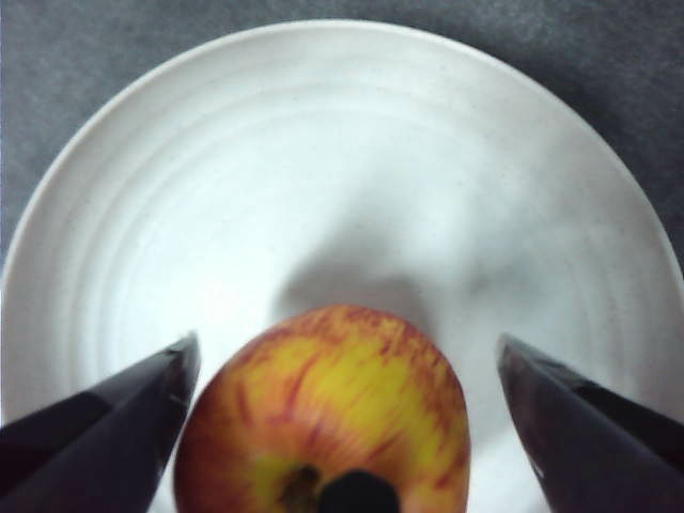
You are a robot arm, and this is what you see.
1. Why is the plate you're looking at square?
It isn't square; it's round.
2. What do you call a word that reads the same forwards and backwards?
A word that reads the same in both directions is called a palindrome.
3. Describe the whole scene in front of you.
I see a red and yellow apple on a round white plate, which rests on a dark grey surface. The dark fingers of my gripper reach in from the lower left and lower right, on either side of the apple.
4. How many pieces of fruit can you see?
I can see one piece of fruit.
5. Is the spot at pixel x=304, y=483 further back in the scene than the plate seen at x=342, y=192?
No.
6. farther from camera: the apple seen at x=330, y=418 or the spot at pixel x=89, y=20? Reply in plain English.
Comparing how far the apple seen at x=330, y=418 and the spot at pixel x=89, y=20 are from the camera, the farther is the spot at pixel x=89, y=20.
